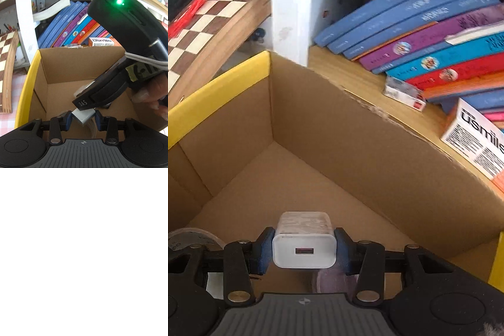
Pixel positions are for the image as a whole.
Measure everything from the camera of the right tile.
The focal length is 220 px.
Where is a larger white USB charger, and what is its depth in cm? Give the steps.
Pixel: (305, 242)
Opposite edges: (272, 240), (336, 240)
Size in the image = 336 - 272 = 64 px
Real size: about 3.6 cm
Depth = focal length * real size / size in the image = 220 * 3.6 / 64 = 12.4 cm
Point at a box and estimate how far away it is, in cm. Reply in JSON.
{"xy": [340, 137], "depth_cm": 17.1}
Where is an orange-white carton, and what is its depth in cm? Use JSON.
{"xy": [487, 149], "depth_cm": 18.2}
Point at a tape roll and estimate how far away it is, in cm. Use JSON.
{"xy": [190, 238], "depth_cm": 16.0}
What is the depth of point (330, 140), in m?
0.182
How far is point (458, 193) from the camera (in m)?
0.122
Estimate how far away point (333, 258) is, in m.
0.121
